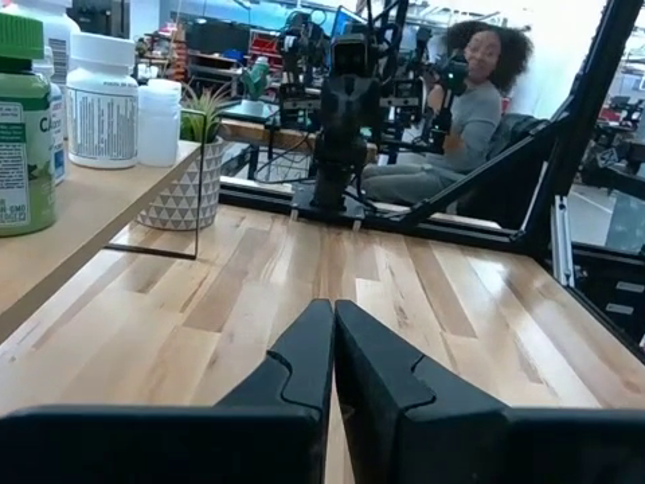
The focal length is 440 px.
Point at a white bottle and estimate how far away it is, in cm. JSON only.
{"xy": [101, 100], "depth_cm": 31.2}
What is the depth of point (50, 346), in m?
0.36
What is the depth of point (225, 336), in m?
0.41
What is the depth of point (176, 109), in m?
0.36
